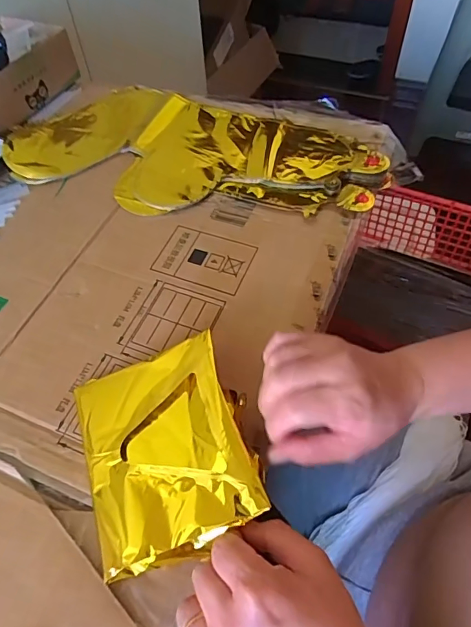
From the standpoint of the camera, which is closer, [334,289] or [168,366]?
[168,366]

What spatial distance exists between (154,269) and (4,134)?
0.314m

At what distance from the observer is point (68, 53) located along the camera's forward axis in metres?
0.649

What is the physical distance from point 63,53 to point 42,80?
0.053 metres

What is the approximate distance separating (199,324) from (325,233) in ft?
0.556

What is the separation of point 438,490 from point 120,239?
15.05 inches

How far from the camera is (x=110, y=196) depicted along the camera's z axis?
50.6cm

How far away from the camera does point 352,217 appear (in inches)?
19.14

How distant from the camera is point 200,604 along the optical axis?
0.842 feet

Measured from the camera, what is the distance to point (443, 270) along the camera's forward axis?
784 mm

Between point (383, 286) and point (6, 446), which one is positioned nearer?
point (6, 446)

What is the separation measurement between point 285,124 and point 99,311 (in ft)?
1.134

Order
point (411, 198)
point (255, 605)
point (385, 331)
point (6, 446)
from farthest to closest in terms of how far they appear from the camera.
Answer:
point (411, 198) > point (385, 331) > point (6, 446) > point (255, 605)

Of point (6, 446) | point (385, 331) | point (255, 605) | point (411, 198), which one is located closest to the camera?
point (255, 605)

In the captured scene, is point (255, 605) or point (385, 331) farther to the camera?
point (385, 331)

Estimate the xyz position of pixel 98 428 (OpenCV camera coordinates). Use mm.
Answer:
(-103, 86, 336)

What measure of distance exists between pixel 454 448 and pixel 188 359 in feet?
0.915

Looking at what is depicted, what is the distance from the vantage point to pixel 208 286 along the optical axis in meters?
0.429

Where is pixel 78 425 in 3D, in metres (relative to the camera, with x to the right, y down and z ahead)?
(-0.122, 0.087, 0.348)

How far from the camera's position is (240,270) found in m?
0.440

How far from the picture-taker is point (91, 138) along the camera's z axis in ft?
1.900

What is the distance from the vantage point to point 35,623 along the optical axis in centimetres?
27.8

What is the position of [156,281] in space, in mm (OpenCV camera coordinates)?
(-77, -31, 433)
